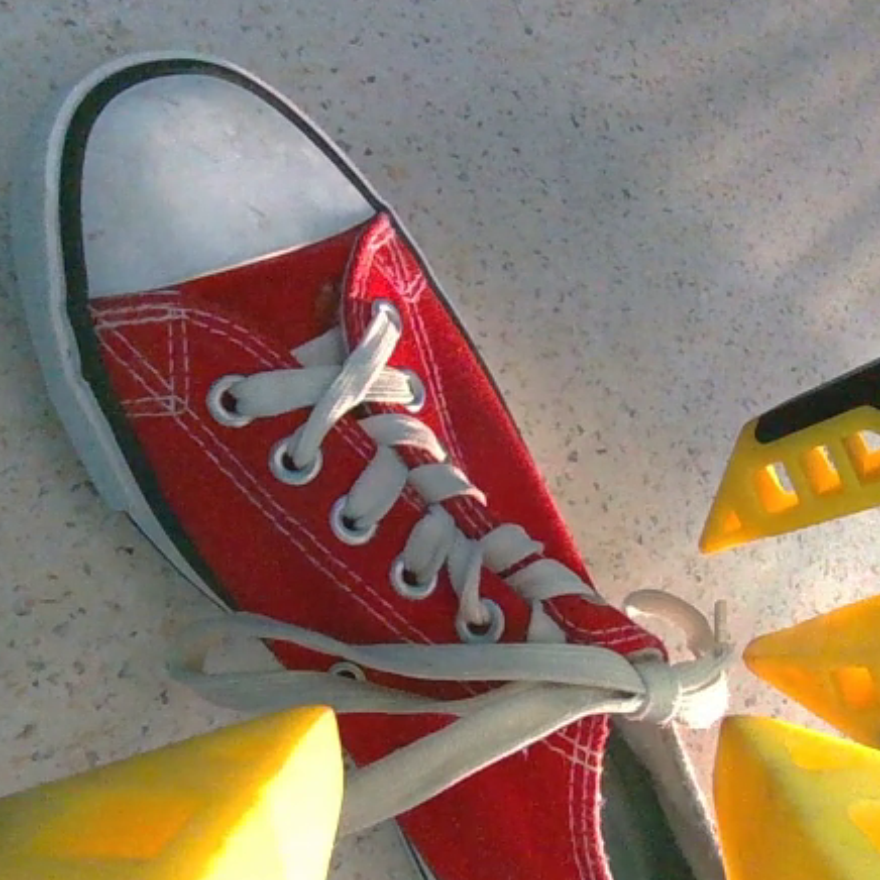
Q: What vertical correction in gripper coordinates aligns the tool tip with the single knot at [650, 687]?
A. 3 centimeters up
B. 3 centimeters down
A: B. 3 centimeters down
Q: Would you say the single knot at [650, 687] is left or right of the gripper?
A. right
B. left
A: A. right
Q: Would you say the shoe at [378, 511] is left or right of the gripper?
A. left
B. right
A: A. left
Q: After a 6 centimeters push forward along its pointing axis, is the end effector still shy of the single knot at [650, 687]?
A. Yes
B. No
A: B. No
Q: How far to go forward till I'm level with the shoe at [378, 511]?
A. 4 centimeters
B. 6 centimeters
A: B. 6 centimeters
